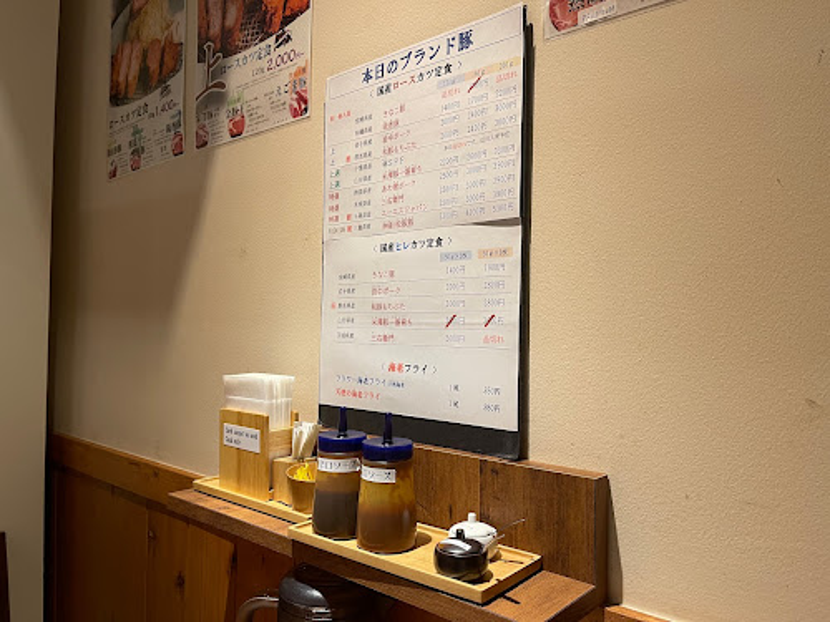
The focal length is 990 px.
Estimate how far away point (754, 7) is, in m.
1.220
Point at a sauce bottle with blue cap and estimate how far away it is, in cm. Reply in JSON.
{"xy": [387, 495], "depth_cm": 136.1}
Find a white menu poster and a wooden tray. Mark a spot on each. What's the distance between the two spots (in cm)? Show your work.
White menu poster: at (427, 228), depth ≈ 151.9 cm
Wooden tray: at (425, 568), depth ≈ 131.3 cm
Gap across the image ≈ 46.8 cm
Depth gap = 151.9 - 131.3 = 20.6 cm
Straight-line distance = √(gap across the image² + depth gap²) = √(46.8² + 20.6²) = 51.1 cm
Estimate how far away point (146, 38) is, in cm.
220.1
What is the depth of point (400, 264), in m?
1.557
